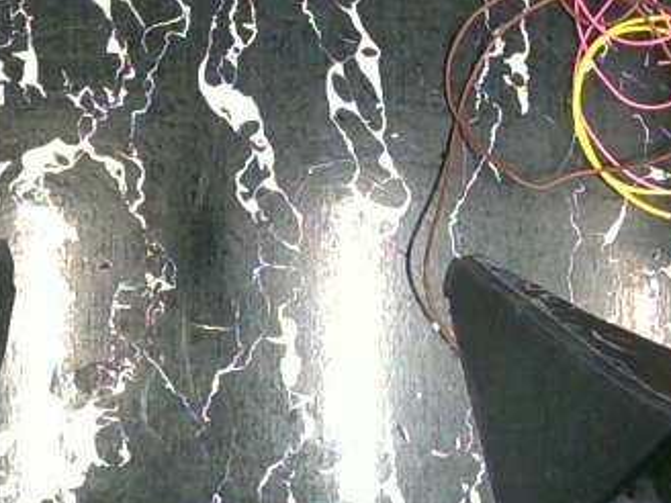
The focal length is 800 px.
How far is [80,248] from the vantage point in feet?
1.07

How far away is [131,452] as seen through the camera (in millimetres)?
335

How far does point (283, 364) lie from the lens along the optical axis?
344 mm

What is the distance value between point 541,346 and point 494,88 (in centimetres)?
26.0

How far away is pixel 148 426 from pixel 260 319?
64mm

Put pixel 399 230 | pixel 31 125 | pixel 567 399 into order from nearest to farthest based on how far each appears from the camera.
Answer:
pixel 567 399, pixel 31 125, pixel 399 230

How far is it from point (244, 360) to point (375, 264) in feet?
0.23

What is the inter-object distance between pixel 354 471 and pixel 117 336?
116 mm

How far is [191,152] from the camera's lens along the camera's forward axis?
332 millimetres

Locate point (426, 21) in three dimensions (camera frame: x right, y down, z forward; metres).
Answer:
(0.039, -0.101, 0.346)

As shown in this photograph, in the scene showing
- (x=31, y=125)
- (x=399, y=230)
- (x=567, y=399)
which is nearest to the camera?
(x=567, y=399)

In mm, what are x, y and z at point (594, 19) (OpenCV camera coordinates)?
(114, -103, 357)

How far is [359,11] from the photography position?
34.1 cm

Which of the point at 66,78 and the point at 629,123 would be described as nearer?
the point at 66,78

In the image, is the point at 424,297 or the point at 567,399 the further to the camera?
the point at 424,297

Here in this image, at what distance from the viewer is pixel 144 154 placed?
1.078 ft

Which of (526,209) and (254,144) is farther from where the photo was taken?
(526,209)

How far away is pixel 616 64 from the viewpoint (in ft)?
1.19

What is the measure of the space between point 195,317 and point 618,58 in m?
0.22

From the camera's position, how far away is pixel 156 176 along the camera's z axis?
0.33 metres

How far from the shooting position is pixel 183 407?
33.8 centimetres

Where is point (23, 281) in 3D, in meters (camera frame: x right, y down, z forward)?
(-0.130, 0.013, 0.323)

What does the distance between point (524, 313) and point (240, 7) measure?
25.3cm
